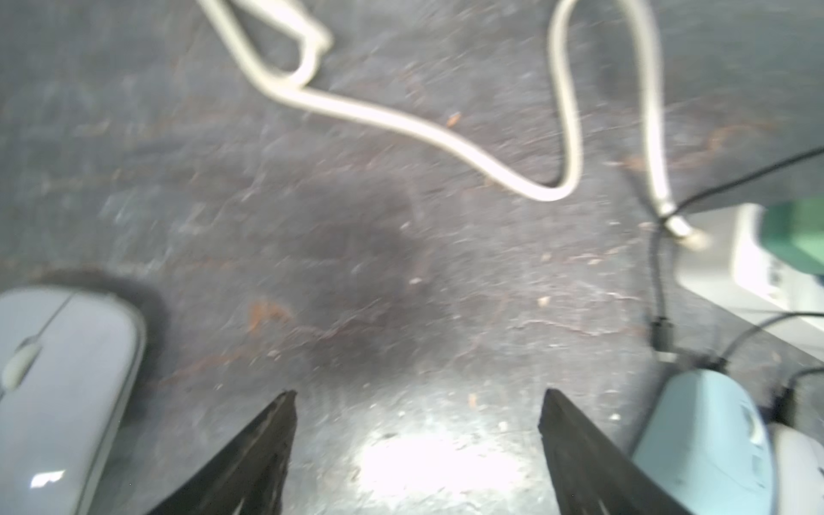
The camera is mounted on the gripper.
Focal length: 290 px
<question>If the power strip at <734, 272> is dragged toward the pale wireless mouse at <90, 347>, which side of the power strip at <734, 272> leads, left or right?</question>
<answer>Left</answer>
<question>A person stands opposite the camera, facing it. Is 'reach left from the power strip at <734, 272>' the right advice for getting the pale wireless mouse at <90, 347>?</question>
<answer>No</answer>
